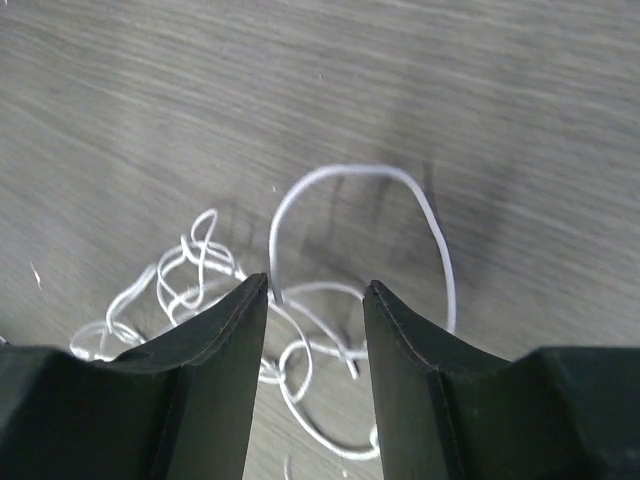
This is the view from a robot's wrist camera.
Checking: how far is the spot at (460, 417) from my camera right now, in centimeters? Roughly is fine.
5 cm
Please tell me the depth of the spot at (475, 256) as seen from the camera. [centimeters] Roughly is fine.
14 cm
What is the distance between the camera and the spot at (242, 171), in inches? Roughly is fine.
7 in
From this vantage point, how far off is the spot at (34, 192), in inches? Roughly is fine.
11 in
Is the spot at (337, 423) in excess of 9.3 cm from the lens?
yes
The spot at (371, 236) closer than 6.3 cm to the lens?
no
